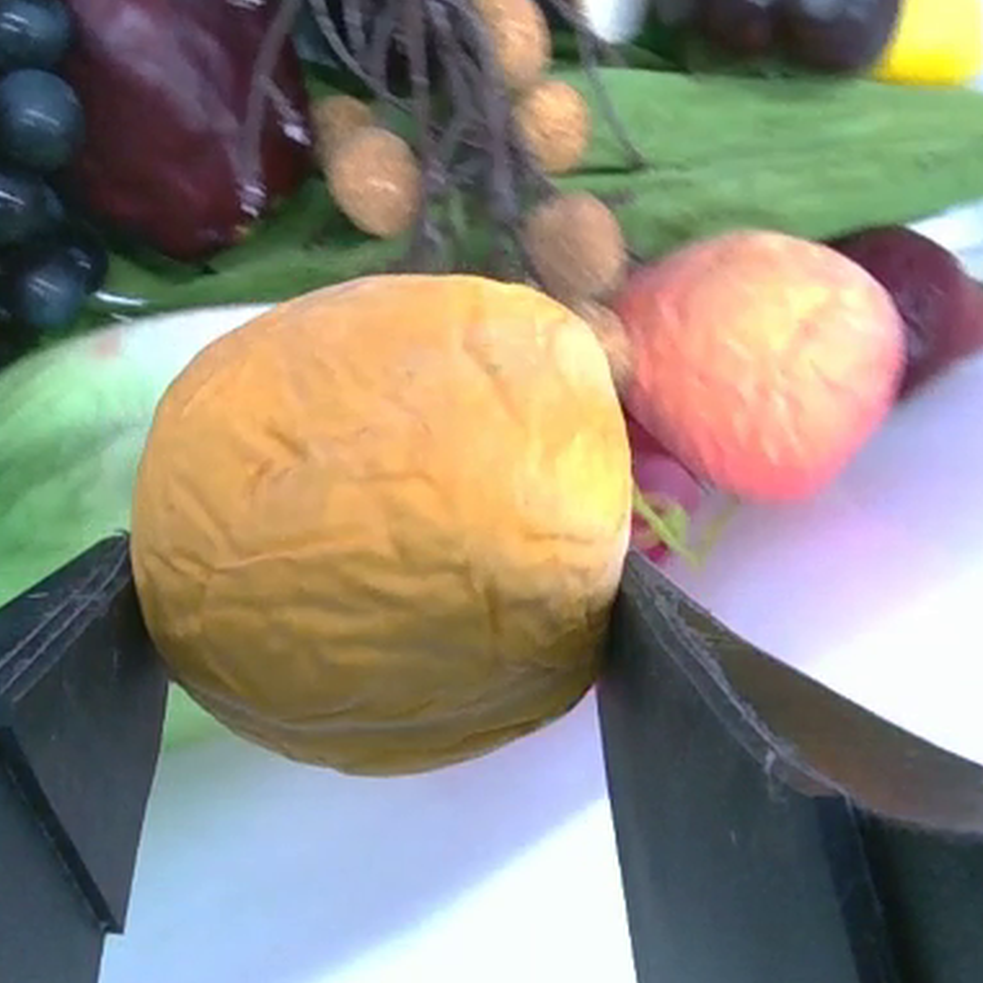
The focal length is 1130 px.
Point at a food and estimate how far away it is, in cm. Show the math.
Pixel: (373, 619)
Edge pixels: (133, 525), (627, 525)
Span in pixels = 627 - 133 = 494 px
Real span ≈ 5.3 cm
Distance = focal length * real span / span in pixels = 1130 * 5.3 / 494 = 12.1 cm
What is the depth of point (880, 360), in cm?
24.5
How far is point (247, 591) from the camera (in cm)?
11.2
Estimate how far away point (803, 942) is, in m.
0.063
